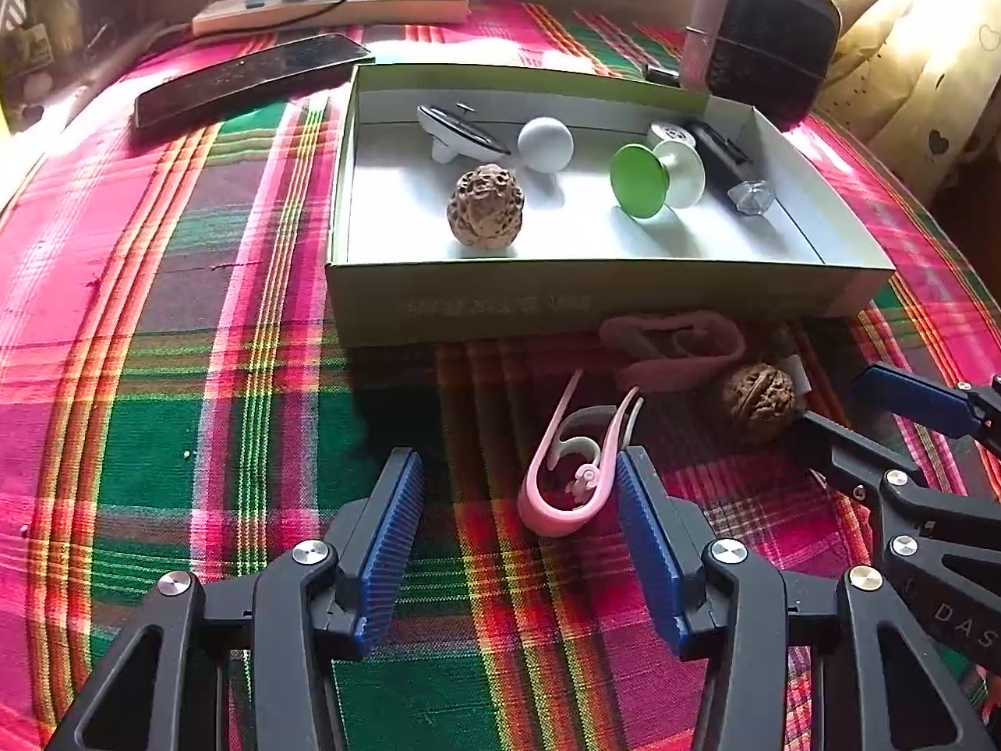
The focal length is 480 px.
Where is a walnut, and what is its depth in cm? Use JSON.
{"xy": [486, 207], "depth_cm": 15.9}
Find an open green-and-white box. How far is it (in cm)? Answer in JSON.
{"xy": [596, 291], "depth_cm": 14.3}
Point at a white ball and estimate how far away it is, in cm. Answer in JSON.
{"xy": [546, 144], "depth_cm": 20.5}
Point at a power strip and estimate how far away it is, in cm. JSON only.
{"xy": [413, 5], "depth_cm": 34.0}
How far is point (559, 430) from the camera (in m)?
0.14
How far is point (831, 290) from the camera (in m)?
0.17
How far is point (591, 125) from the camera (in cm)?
25.3
